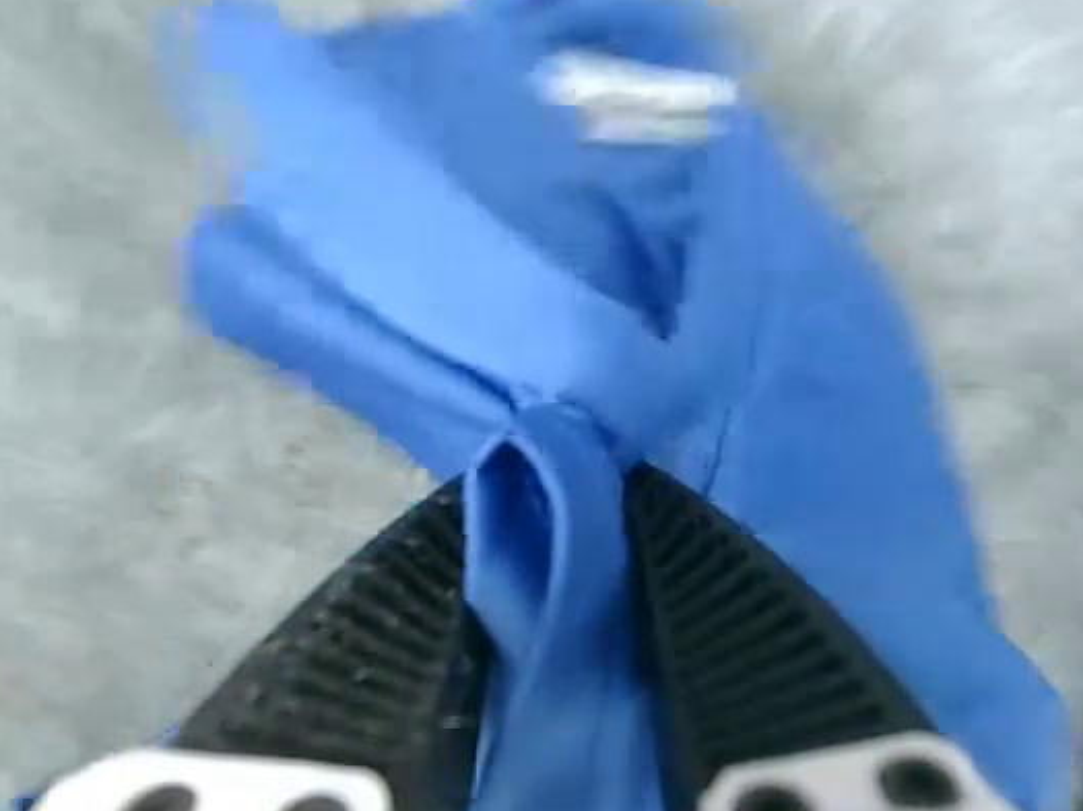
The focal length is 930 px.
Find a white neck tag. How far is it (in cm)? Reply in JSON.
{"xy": [638, 100], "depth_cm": 16.1}
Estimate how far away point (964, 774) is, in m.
0.079
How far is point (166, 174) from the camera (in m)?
0.179
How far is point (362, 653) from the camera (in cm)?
9.4
